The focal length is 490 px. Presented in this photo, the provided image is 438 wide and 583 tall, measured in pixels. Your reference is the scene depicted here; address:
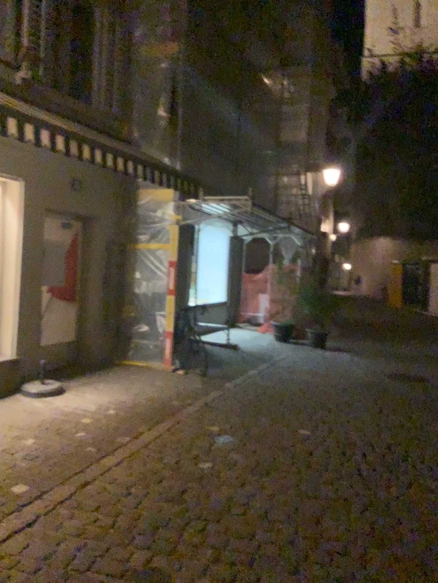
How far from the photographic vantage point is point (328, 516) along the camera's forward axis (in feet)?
10.3

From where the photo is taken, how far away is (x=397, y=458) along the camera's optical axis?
4137 millimetres

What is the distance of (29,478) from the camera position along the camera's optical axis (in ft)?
11.5

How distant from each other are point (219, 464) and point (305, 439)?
3.36 feet

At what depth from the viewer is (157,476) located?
3.66m

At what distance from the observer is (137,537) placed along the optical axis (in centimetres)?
287

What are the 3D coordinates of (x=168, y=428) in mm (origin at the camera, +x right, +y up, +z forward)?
(-472, -1372, 4699)

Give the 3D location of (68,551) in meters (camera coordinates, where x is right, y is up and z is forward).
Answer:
(-0.83, -1.48, 2.72)

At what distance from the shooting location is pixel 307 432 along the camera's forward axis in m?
4.72

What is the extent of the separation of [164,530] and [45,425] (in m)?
2.05

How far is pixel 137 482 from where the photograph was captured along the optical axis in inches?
140

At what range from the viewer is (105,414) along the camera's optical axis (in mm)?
4973

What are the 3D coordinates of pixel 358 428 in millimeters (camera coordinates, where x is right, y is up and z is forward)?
(1376, -1408, 4820)

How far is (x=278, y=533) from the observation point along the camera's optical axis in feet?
9.63
